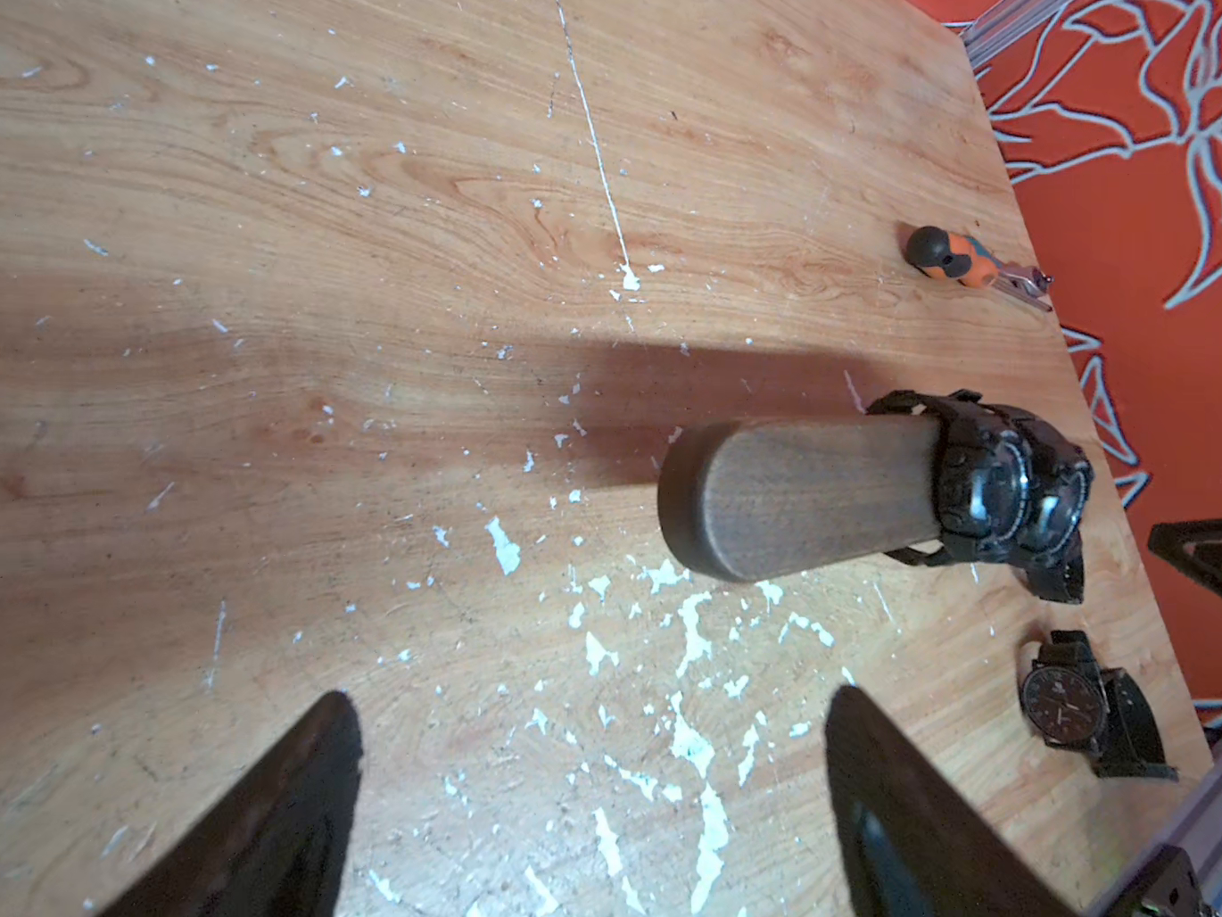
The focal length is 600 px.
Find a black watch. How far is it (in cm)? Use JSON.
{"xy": [1085, 706], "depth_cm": 35.6}
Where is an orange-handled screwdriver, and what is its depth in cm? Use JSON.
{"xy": [943, 252], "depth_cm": 44.5}
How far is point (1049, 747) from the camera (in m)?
0.363
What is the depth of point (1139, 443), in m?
0.620
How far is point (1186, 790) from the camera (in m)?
0.461
